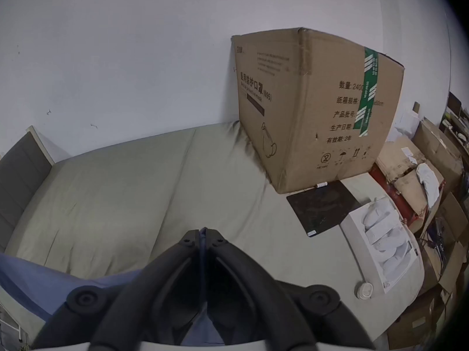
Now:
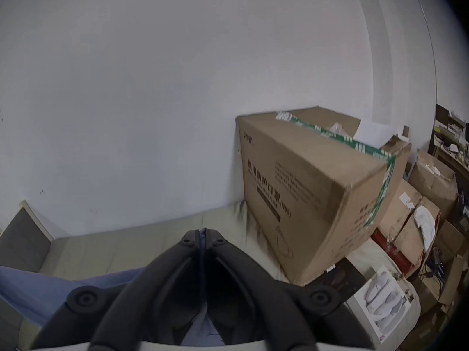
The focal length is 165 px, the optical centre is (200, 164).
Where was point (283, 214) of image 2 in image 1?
[266, 103]
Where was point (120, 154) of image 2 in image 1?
[124, 64]
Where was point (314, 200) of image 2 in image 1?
[284, 61]
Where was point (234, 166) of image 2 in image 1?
[229, 83]
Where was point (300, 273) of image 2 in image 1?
[284, 170]
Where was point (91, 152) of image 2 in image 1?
[98, 65]
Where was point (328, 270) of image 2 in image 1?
[318, 185]
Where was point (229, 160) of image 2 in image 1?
[224, 76]
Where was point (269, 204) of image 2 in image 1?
[255, 104]
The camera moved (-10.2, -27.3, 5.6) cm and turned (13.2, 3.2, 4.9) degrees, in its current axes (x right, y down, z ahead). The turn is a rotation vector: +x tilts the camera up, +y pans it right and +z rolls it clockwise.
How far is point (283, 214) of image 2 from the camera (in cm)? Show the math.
In image 1: (266, 103)
Lens distortion: too large to triangulate
Estimated depth ≈ 50.2 cm
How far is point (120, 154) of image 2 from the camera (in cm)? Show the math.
In image 1: (124, 64)
Lens distortion: too large to triangulate
Estimated depth ≈ 74.7 cm
